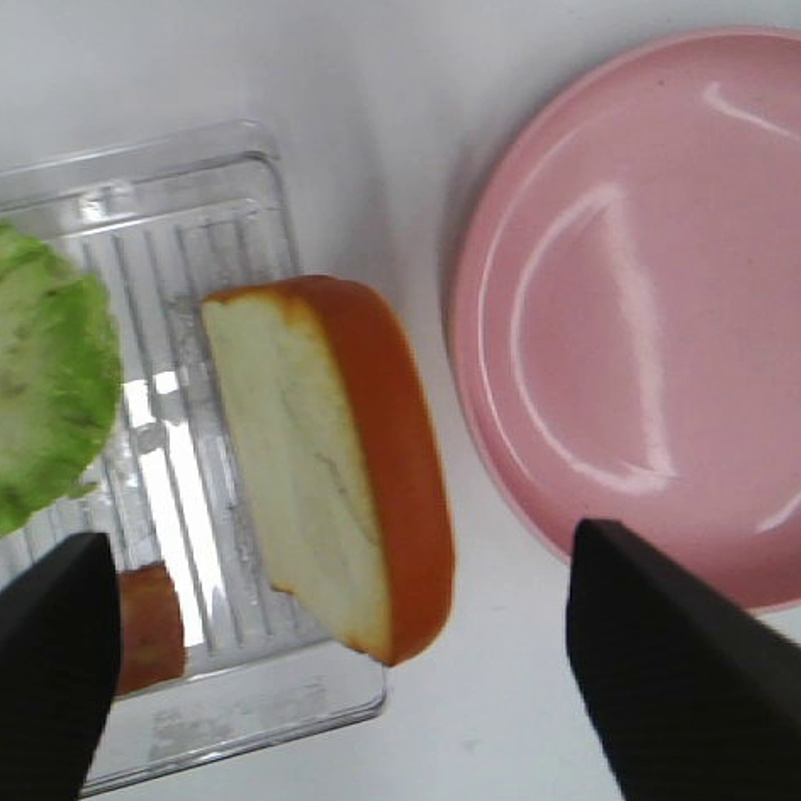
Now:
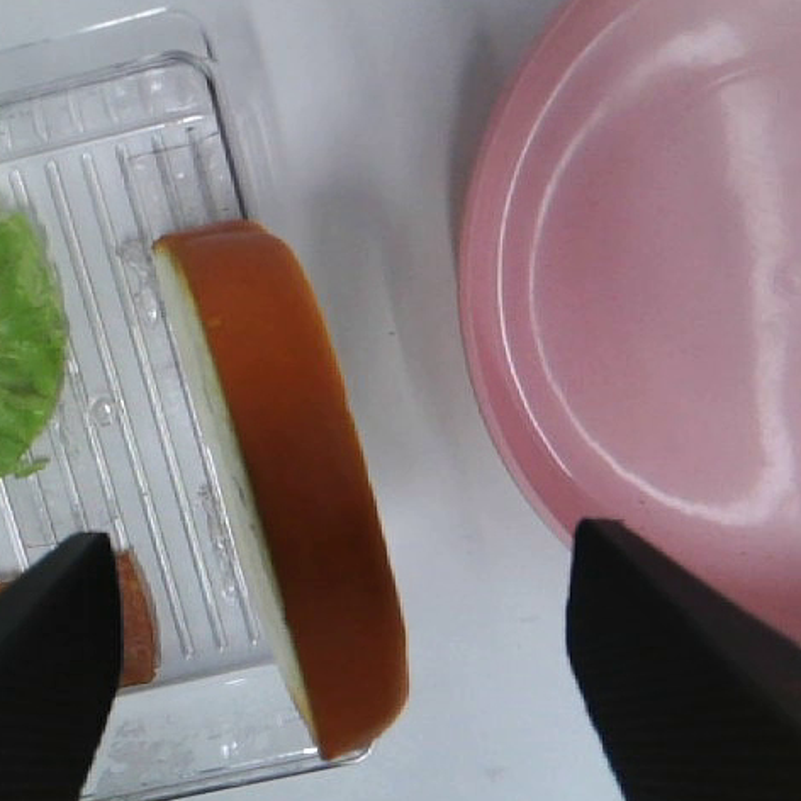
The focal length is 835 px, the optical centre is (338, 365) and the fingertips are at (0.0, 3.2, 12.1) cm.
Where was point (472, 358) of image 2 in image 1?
[462, 387]
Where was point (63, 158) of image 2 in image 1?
[127, 231]
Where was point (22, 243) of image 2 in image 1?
[92, 298]
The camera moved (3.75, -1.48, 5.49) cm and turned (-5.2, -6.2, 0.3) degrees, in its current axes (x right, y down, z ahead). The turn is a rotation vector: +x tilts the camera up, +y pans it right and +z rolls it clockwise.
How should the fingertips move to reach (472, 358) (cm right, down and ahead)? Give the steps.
In image 1: (462, 387)
Lens distortion: small
With the camera's turn undone = (462, 387) rotated by (5.2, 6.2, -0.3) degrees = (557, 310)
Shift in x = 557 - 472 = 85 px
Pixels from centre = 557 - 338 = 219 px
Depth = (focal length * move right - pixels from centre * move ahead) / shift = (835 * 3.75 - 219 * 5.49) / 85 = (3131.25 - 1202.31) / 85 = 1928.94 / 85 = 22.7 cm
Right of the camera = (x - centre x) * depth / focal length = (472 - 338) * 22.7 / 835 = 3.6 cm
Down from the camera = (y - centre y) * depth / focal length = (358 - 365) * 22.7 / 835 = -0.2 cm
Offset = (right, down, depth) - fingertips = (3.6, -0.2, 22.7) - (0.0, 3.2, 12.1) = (3.6, -3.4, 10.6) cm
Is that point where the fingertips would close? no
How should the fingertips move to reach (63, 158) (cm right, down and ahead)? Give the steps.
In image 1: (127, 231)
Lens distortion: small
With the camera's turn undone = (127, 231) rotated by (5.2, 6.2, -0.3) degrees = (217, 156)
Shift in x = 217 - 63 = 154 px
Pixels from centre = 217 - 338 = -121 px
Depth = (focal length * move right - pixels from centre * move ahead) / shift = (835 * 3.75 - (-121) * 5.49) / 154 = (3131.25 - (-664.29)) / 154 = 3795.54 / 154 = 24.6 cm
Right of the camera = (x - centre x) * depth / focal length = (63 - 338) * 24.6 / 835 = -8.1 cm
Down from the camera = (y - centre y) * depth / focal length = (158 - 365) * 24.6 / 835 = -6.1 cm
Offset = (right, down, depth) - fingertips = (-8.1, -6.1, 24.6) - (0.0, 3.2, 12.1) = (-8.1, -9.3, 12.5) cm
Is that point where the fingertips would close? no
